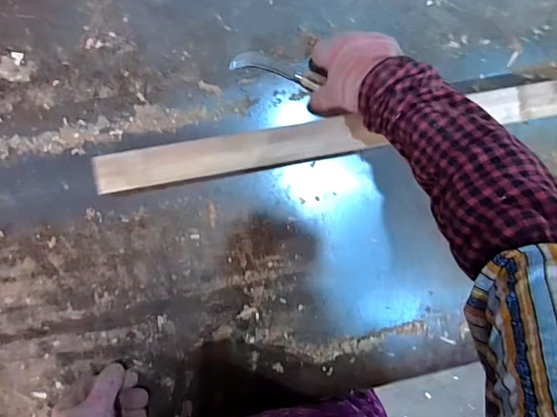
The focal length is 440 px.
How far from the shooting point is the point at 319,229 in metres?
0.59

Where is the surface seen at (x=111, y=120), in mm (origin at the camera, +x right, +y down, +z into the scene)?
(-216, -115, 591)

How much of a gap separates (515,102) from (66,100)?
1.893 ft

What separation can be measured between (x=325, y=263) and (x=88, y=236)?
1.015 feet

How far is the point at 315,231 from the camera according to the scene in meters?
0.59

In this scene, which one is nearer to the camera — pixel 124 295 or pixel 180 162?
pixel 180 162

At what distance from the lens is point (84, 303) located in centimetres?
59.4

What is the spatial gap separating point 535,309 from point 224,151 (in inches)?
14.29

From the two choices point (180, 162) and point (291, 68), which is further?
point (291, 68)

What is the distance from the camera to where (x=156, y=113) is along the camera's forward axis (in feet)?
1.94

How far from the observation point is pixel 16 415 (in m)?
0.60

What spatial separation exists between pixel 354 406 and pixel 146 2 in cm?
60.1

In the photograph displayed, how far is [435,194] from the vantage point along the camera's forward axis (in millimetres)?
390

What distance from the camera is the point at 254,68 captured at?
0.59m

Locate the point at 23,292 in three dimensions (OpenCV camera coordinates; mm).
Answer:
(-320, 105, 594)

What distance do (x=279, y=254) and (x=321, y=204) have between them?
0.285 ft

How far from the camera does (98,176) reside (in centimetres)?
52.0

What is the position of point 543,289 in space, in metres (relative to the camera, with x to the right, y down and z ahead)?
(0.175, 0.054, 0.275)

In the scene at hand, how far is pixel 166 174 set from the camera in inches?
20.63

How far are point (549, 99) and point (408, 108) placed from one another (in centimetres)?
25.6
